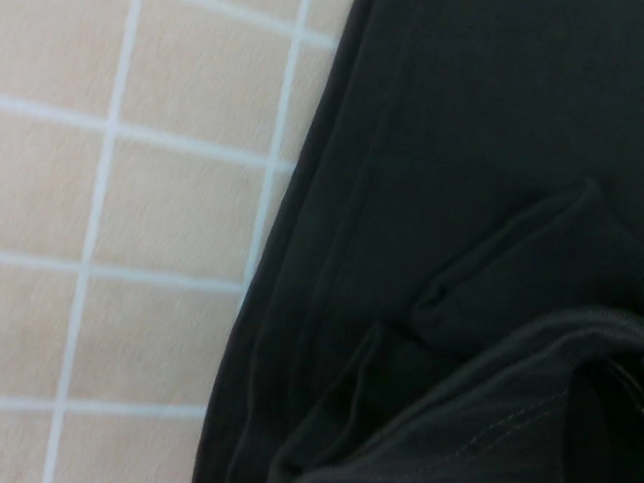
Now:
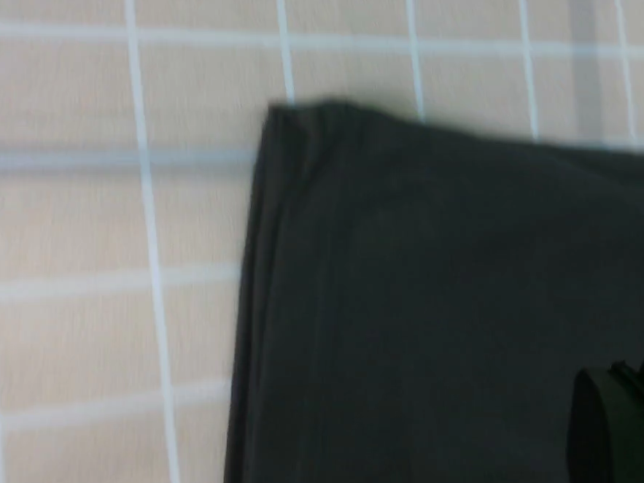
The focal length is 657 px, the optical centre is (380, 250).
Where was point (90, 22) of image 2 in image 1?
out of view
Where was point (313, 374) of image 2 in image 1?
[420, 11]
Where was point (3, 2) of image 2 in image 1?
out of view
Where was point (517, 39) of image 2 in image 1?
out of view
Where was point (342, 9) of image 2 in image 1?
out of view
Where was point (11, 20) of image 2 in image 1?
out of view
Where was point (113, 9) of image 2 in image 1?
out of view
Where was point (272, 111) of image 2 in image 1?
out of view
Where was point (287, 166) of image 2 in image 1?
out of view
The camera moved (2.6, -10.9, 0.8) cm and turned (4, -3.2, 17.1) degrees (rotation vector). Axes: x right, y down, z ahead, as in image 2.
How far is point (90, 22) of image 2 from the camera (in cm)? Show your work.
Match in image 1: out of view, so can't triangulate
Depth by eye: about 19.5 cm
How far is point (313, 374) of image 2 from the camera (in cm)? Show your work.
Match in image 1: (420, 11)
Lens distortion: small
Corrected for the turn = (420, 11) rotated by (-4, 3.2, -17.1) degrees = (391, 54)
Disparity in y = 54 - 374 = -320 px
Pixels from centre = 54 - 250 = -196 px
Depth = (focal length * move down - pixels from centre * move ahead) / disparity = (657 * (-10.9) - (-196) * 0.8) / (-320) = (-7161.3 - (-156.8)) / (-320) = -7004.5 / (-320) = 21.9 cm
